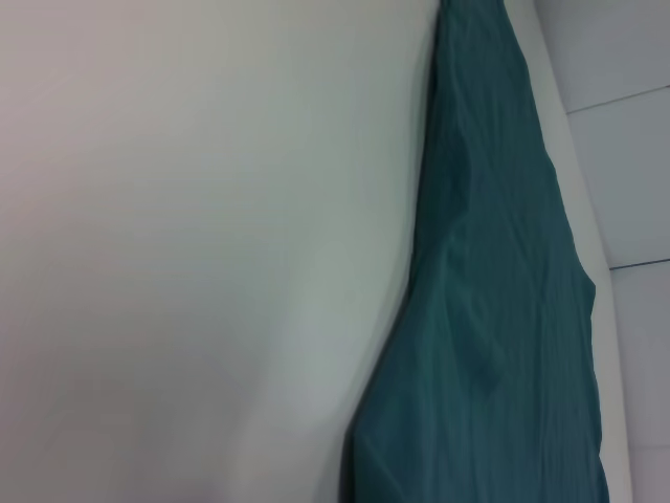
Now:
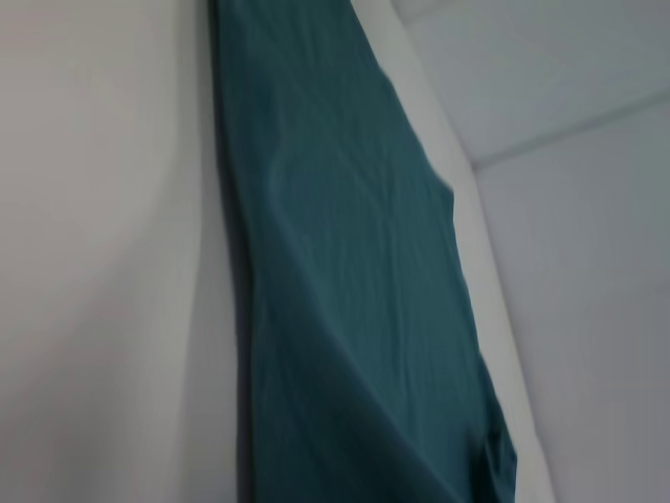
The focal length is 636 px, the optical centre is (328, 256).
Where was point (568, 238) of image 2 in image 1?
out of view
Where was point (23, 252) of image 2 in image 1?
[308, 256]
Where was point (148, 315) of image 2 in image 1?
[372, 333]
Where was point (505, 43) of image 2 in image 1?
[669, 152]
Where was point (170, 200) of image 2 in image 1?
[394, 239]
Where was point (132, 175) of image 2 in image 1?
[374, 211]
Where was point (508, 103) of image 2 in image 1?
[661, 211]
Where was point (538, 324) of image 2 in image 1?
[659, 445]
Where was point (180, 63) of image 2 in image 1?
[411, 123]
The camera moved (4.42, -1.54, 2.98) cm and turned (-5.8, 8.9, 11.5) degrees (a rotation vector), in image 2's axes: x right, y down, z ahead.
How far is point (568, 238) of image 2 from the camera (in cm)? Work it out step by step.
Same point in image 1: out of view, so can't triangulate
Depth: about 114.2 cm
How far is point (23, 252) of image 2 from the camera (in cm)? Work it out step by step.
Same point in image 1: (308, 256)
Lens distortion: small
Corrected for the turn = (308, 256) rotated by (5.8, -8.9, -11.5) degrees = (202, 205)
Parallax in x = 202 - 23 = 179 px
Pixels from centre = 202 - 328 = -126 px
Depth = (focal length * move right - pixels from centre * move ahead) / parallax = (636 * 4.42 - (-126) * 2.98) / 179 = (2811.12 - (-375.48)) / 179 = 3186.6 / 179 = 17.8 cm
